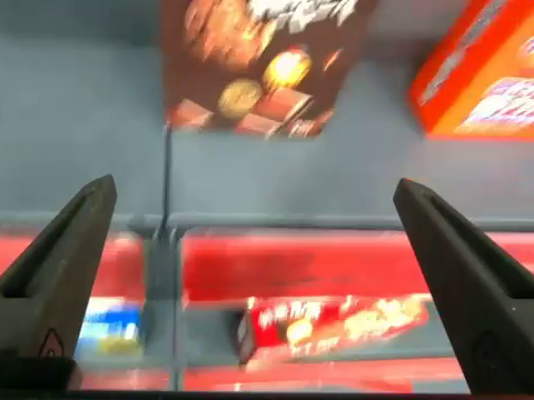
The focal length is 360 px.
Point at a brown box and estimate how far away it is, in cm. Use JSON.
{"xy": [260, 61], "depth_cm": 17.5}
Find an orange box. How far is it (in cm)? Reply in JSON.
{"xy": [506, 67], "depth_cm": 19.2}
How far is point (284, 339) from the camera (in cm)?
45.8
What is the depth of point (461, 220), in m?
0.096
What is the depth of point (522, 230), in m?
0.207
